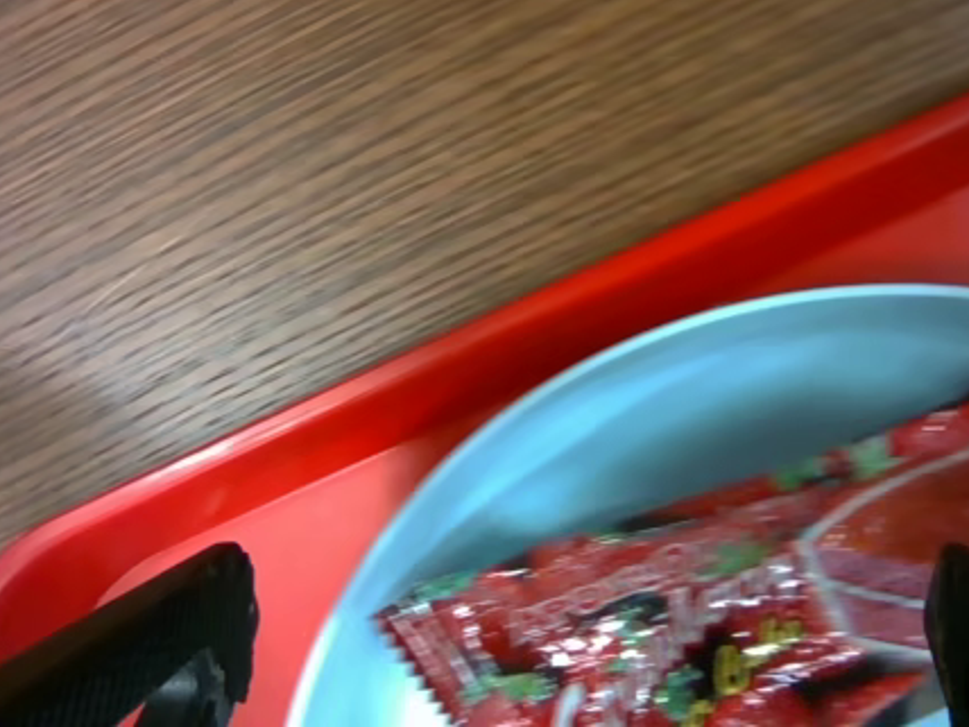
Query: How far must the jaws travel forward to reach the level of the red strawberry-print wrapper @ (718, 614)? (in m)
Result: 0.016 m
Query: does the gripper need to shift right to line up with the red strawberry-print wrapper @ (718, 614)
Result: Yep
